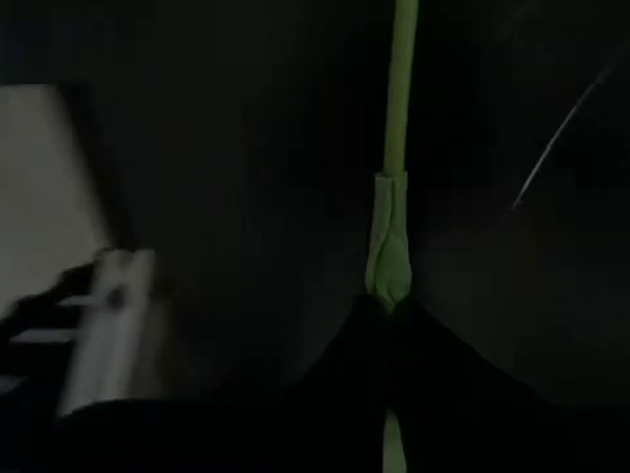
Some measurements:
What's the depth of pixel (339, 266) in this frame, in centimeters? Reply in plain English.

The camera sees pixel (339, 266) at a depth of 13.2 centimeters.

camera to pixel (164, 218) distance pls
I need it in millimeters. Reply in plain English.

In camera coordinates, pixel (164, 218) has a depth of 139 millimeters.

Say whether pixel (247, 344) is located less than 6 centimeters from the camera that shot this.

no

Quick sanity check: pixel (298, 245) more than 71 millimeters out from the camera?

yes

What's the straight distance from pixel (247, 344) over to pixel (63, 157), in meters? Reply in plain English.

From pixel (247, 344) to pixel (63, 157) it is 0.085 meters.

